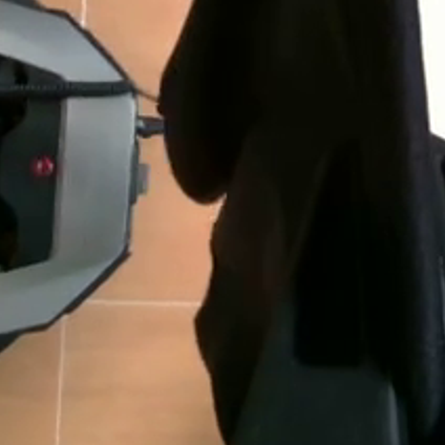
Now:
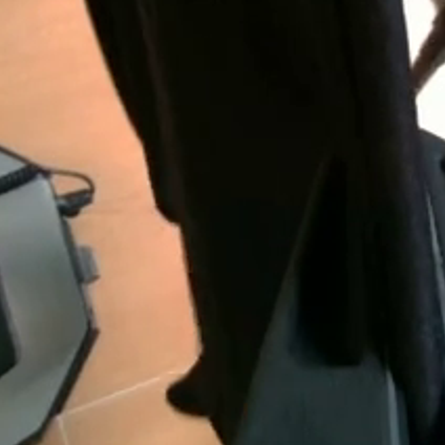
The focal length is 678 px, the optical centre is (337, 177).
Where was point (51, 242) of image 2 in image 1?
[119, 157]
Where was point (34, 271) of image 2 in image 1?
[94, 179]
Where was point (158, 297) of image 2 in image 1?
[193, 234]
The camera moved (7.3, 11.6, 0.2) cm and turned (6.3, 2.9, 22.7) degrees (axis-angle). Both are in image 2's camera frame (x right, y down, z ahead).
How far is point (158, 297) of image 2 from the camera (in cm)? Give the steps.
Match in image 1: (193, 234)
Lens distortion: small
With the camera's turn undone = (193, 234) rotated by (-6.3, -2.9, -22.7) degrees = (204, 369)
Disparity in y = 369 − 297 = 72 px
Pixels from centre = 369 − 177 = 192 px
Depth = (focal length × move down − pixels from centre × move ahead) ÷ disparity = (678 × 11.6 − 192 × 0.2) ÷ 72 = (7864.8 − 38.4) ÷ 72 = 7826.4 ÷ 72 = 108.7 cm
